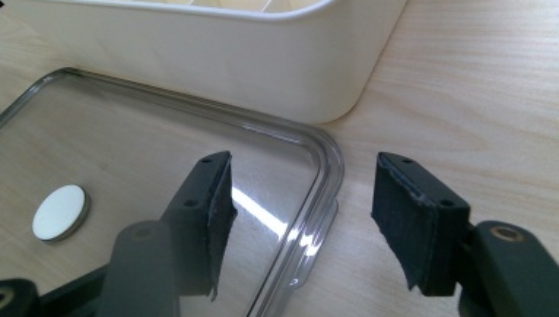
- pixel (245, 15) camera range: 5.0 in
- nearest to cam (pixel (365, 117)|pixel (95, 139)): Pixel (365, 117)
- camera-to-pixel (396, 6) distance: 7.5 in
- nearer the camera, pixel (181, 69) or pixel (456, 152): Pixel (456, 152)
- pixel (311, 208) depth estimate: 6.2 in
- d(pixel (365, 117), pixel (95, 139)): 7.4 in
